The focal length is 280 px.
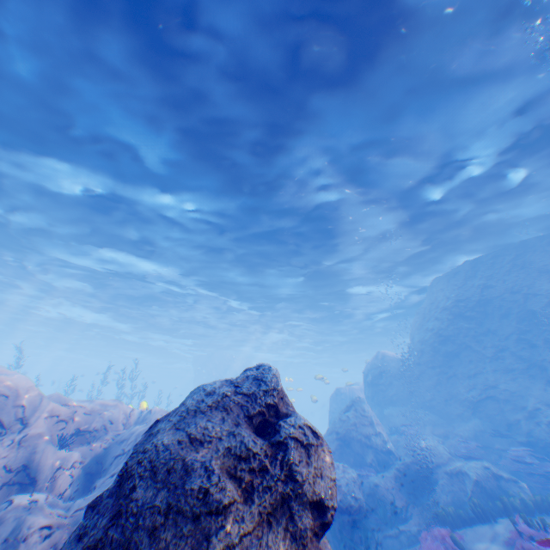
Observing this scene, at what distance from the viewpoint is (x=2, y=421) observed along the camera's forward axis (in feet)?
23.4

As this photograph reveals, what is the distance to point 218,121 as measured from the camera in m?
9.10

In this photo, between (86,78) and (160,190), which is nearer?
(86,78)

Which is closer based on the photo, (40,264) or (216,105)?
(216,105)

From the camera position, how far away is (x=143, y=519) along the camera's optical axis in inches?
84.3

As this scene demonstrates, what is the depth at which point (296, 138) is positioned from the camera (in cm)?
955

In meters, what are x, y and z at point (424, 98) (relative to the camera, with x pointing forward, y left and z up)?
(8.17, -4.46, 5.25)

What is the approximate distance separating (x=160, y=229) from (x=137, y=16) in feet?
30.6

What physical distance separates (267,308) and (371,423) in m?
13.5

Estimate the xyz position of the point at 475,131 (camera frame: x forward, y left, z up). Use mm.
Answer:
(9062, -6613, 4715)

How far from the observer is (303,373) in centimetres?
6694

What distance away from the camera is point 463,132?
29.9 ft

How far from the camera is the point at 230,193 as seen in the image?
39.8ft

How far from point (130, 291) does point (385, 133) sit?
22.0 meters

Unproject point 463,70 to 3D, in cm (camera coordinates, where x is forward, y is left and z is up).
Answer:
(747, -513, 557)

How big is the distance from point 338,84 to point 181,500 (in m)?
9.63

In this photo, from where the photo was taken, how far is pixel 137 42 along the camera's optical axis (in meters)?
7.21

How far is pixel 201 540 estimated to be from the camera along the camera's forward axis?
2.05 m

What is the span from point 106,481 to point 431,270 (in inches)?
737

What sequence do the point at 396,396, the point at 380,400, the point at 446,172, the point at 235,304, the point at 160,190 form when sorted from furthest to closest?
the point at 235,304
the point at 380,400
the point at 396,396
the point at 160,190
the point at 446,172

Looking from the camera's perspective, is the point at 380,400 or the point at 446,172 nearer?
the point at 446,172

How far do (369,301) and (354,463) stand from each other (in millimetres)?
12378

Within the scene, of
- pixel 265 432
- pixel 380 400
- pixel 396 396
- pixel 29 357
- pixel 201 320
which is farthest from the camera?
pixel 29 357
